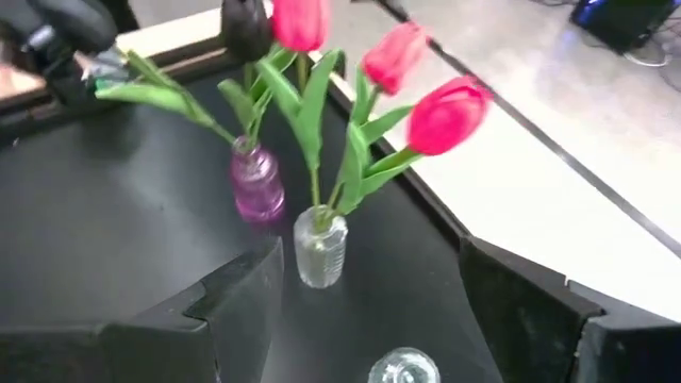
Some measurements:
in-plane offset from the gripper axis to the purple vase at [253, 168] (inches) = 4.7 left, then 2.4 down
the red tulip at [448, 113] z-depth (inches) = 6.5
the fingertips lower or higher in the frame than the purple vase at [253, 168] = lower
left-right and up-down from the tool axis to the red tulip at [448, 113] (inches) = 1.5 right, then 1.3 up
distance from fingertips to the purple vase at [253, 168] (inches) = 12.6
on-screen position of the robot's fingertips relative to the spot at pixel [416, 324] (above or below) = above
